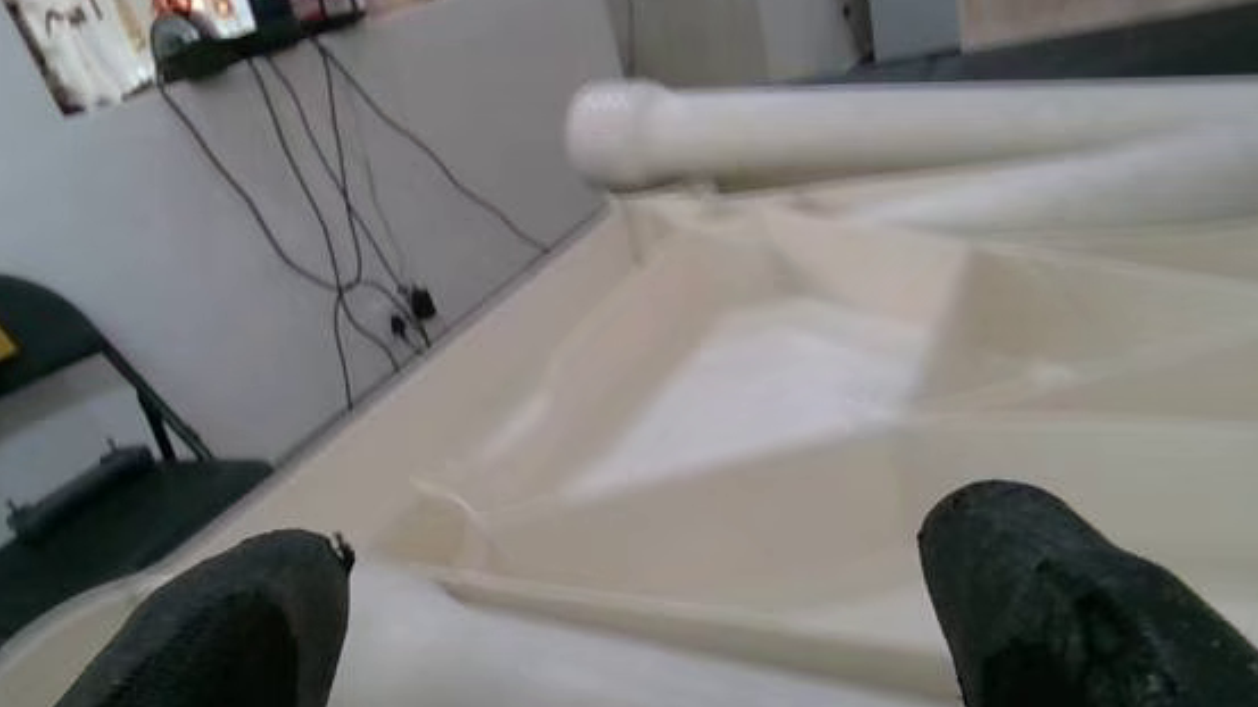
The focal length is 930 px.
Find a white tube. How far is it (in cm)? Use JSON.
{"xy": [633, 132], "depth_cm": 43.1}
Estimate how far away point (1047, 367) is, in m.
0.267
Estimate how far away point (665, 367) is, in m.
0.338
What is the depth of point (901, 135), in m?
0.364
